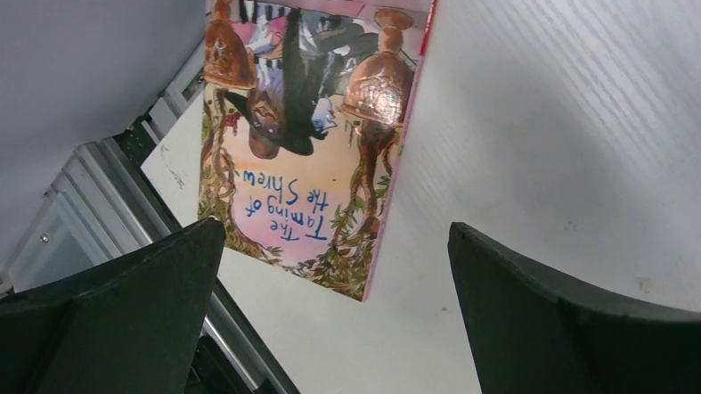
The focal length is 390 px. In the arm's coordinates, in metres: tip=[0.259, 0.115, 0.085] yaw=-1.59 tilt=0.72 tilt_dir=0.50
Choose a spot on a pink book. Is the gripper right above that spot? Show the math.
Pink book: at (316, 33)
Spot straight below the gripper: (391, 182)
Error right in the image ≈ -0.044 m
Error up in the image ≈ 0.079 m
Image right, in the arm's axes = (cos(yaw), sin(yaw)) = (cos(-1.59), sin(-1.59)) = (-0.019, -1.000)
Image up, in the arm's axes = (-sin(yaw), cos(yaw)) = (1.000, -0.019)
Move = error right × image right + error up × image up = -0.044 × (-0.019, -1.000) + 0.079 × (1.000, -0.019) = (0.080, 0.042) m
Goal = tip + move = (0.259, 0.115) + (0.080, 0.042) = (0.339, 0.157) m
Distance to move = √(0.080² + 0.042²) = 0.090 m
Lined up (within 0.02 m)? 0.090 ≥ 0.02, so no
